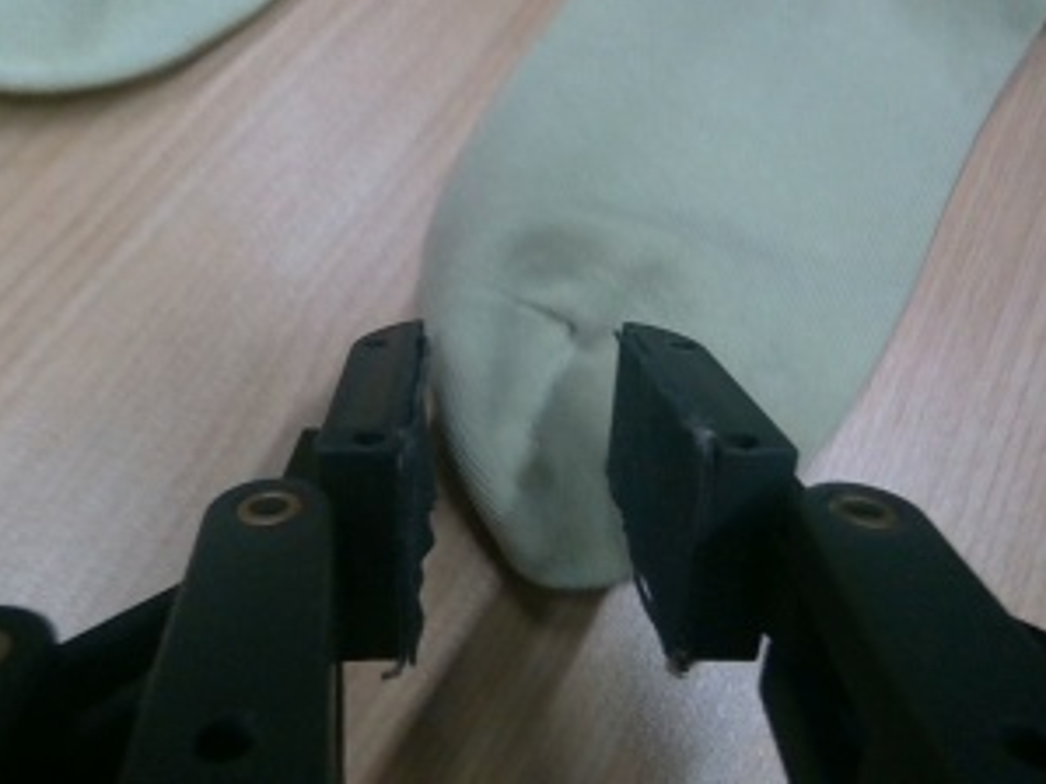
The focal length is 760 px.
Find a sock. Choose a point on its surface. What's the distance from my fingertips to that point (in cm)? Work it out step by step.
Where the fingertips would meet: at (516, 415), depth ≈ 11.4 cm
Sock: at (704, 176), depth ≈ 12.7 cm
Ahead = object depth - fingertip depth = 12.7 - 11.4 = 1.3 cm
Right of the fingertips ≈ 3.3 cm
Down from the fingertips ≈ -3.9 cm
Straight-line distance = √(ahead² + right² + down²) = √(1.3² + 3.3² + (-3.9)²) = 5.3 cm
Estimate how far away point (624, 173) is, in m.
0.12
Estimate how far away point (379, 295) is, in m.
0.12
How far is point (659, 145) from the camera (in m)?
0.13
